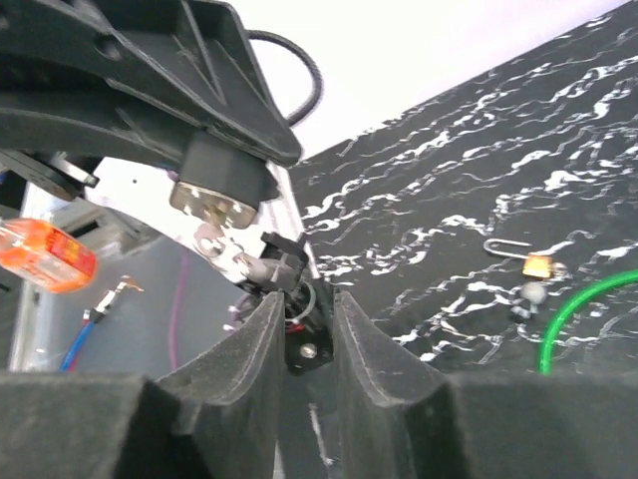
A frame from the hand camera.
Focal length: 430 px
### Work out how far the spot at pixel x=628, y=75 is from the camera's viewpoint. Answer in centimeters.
It's roughly 64.1 centimeters from the lens.

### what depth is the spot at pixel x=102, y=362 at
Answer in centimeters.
69.4 centimeters or so.

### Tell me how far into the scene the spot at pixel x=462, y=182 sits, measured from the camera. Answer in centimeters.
64.2 centimeters or so.

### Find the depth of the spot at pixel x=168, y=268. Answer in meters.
It's roughly 0.754 meters from the lens.

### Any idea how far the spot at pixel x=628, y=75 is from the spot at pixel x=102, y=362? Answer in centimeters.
92.7 centimeters

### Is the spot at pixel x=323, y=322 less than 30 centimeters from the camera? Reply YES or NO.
NO

